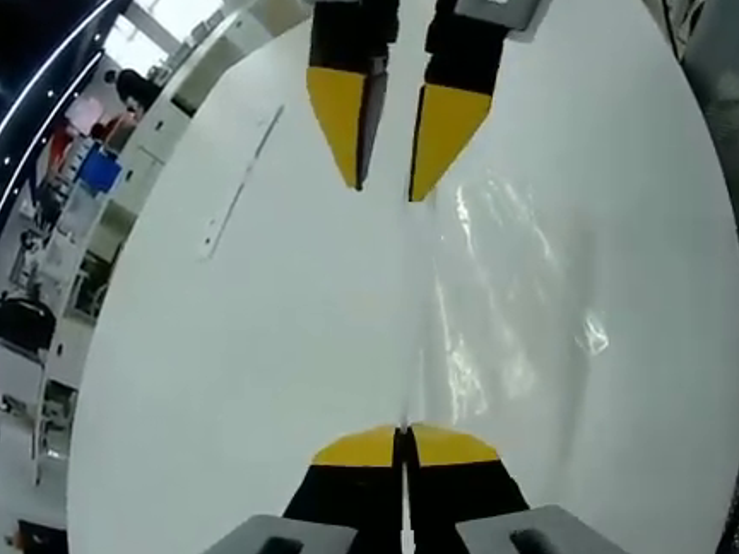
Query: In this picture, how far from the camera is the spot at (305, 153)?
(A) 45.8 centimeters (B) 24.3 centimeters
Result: (A)
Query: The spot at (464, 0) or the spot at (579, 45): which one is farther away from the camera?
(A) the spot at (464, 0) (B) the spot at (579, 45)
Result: (B)
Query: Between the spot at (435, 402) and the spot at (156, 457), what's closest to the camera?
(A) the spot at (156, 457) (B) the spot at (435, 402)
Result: (B)
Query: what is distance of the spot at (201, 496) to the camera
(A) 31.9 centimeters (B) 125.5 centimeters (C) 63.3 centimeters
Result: (A)
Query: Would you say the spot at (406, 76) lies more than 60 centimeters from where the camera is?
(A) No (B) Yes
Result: (A)
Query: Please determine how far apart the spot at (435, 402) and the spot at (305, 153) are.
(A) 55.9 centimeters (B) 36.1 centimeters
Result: (B)
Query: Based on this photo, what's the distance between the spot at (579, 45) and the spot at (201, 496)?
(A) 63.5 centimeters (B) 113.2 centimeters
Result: (A)
